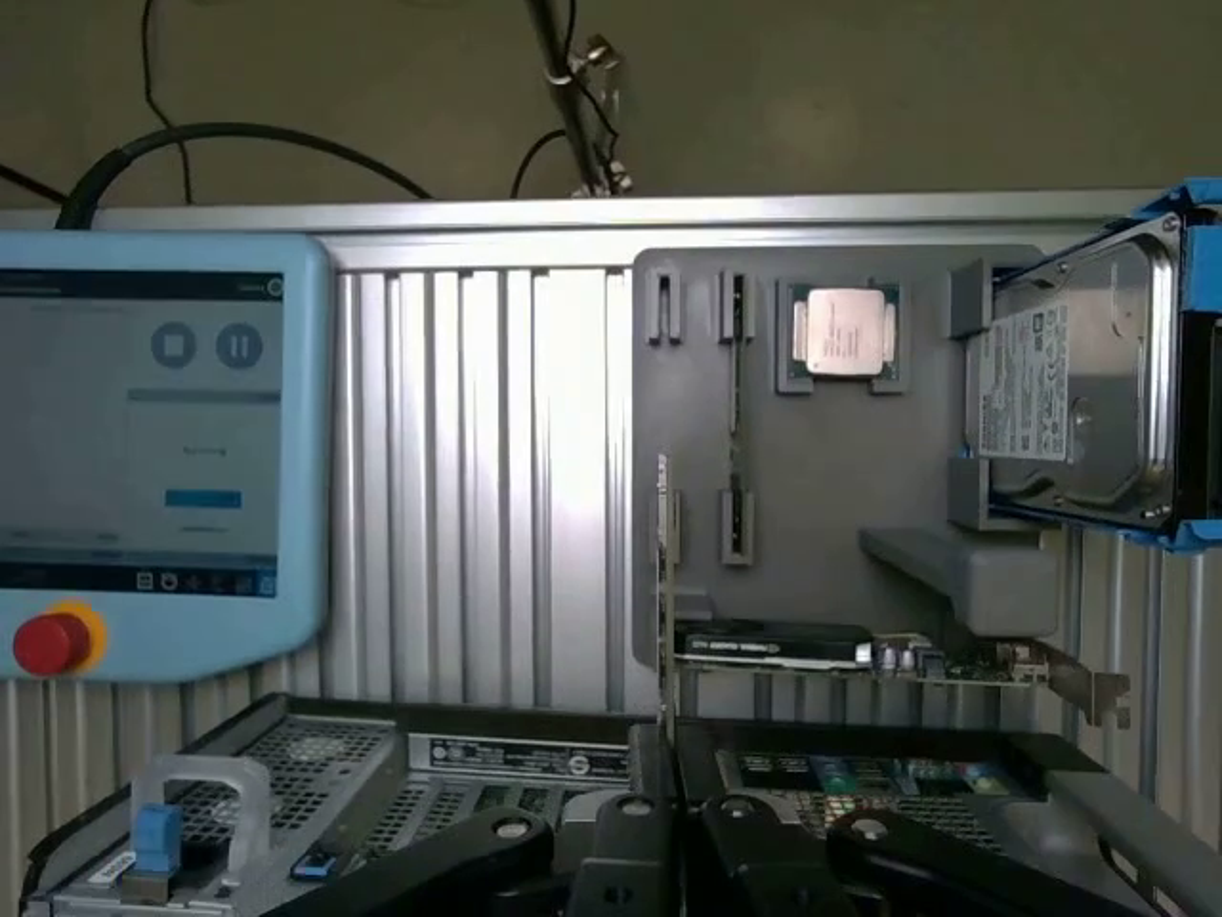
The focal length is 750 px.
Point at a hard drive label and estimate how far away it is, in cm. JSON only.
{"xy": [1041, 392], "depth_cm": 30.1}
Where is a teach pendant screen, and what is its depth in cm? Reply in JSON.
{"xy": [146, 411], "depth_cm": 38.0}
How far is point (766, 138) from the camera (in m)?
1.24
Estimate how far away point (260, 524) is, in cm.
37.7
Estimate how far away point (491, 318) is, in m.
0.40
